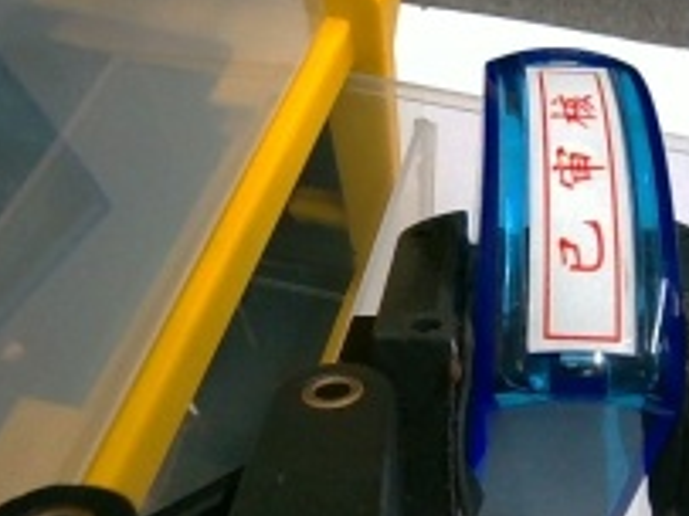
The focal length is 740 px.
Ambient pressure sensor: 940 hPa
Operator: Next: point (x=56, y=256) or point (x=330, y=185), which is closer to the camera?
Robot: Point (x=56, y=256)
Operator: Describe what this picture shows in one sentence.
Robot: A black gripper is around a blue stamp with a red-and-white label, beside a clear plastic structure with yellow edges.
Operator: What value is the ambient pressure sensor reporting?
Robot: The ambient pressure sensor reads 940 hPa.
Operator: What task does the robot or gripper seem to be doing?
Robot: Grasping or moving a stamp
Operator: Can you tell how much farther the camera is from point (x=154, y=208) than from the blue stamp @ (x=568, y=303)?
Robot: 3.8 cm
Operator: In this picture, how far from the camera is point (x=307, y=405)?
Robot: 7.1 cm
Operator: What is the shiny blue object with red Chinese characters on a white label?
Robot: A stamp
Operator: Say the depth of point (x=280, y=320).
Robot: 23.8 cm
